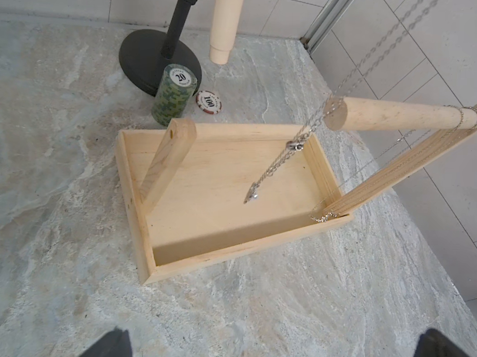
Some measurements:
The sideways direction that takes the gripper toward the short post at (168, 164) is left.
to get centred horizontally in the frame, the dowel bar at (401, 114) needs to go left.
